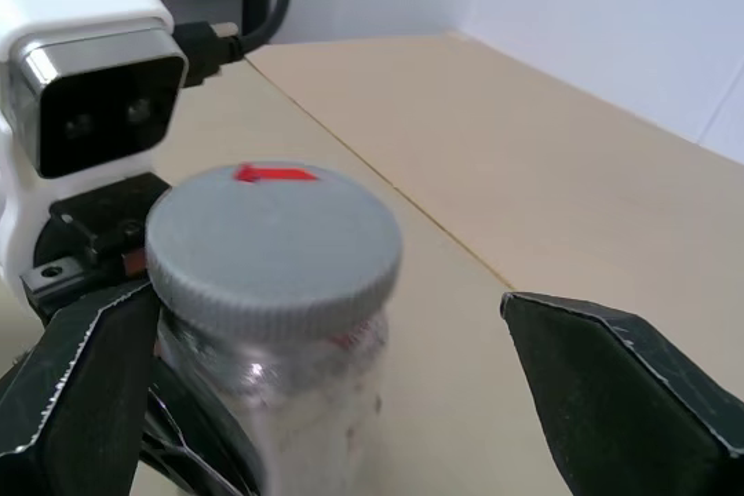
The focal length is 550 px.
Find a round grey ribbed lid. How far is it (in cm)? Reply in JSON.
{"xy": [263, 259], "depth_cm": 9.4}
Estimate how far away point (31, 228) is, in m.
0.17
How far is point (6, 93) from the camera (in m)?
0.14
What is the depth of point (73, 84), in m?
0.13
